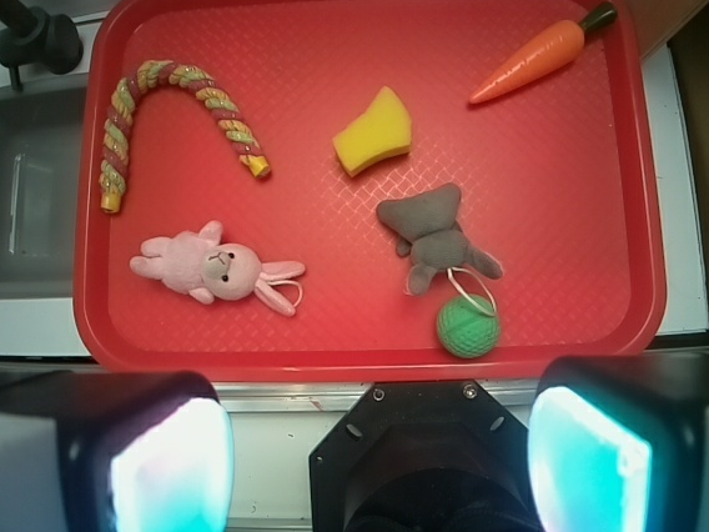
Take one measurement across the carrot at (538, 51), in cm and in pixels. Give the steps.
Real size ≈ 2.9 cm
Edges: (531, 40), (553, 72)
Size in the image = √((553 − 531)² + (72 − 40)²) = 39 px
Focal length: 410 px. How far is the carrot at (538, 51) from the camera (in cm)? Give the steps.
Depth = focal length × real size / size in the image = 410 × 2.9 / 39 = 30.5 cm
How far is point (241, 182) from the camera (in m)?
0.31
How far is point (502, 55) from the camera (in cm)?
31.6
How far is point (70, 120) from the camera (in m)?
0.33
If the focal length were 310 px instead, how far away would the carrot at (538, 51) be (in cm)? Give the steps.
Depth = focal length × real size / size in the image = 310 × 2.9 / 39 = 23.1 cm
